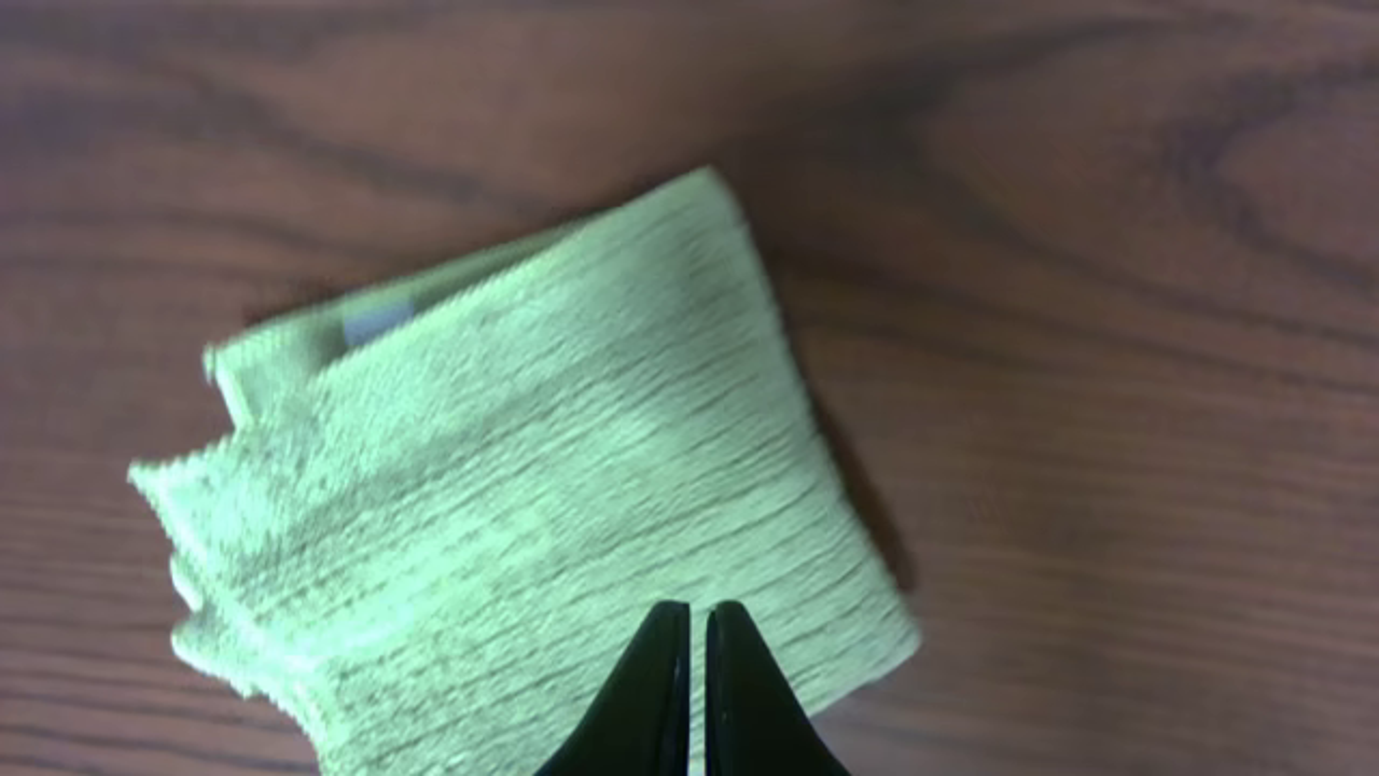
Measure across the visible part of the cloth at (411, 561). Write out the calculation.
True size ≈ 20.0 cm
Opposite edges: (173, 644), (812, 422)
Size in the image = sqrt((812 - 173)^2 + (644 - 422)^2) = 676 px
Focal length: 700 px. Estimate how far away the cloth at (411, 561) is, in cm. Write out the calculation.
Distance from the camera = focal length * true size / size in the image = 700 * 20.0 / 676 = 20.7 cm
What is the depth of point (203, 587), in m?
0.193
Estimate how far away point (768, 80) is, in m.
0.196
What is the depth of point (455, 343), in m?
0.187
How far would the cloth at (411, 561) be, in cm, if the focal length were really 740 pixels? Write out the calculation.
Distance from the camera = focal length * true size / size in the image = 740 * 20.0 / 676 = 21.9 cm
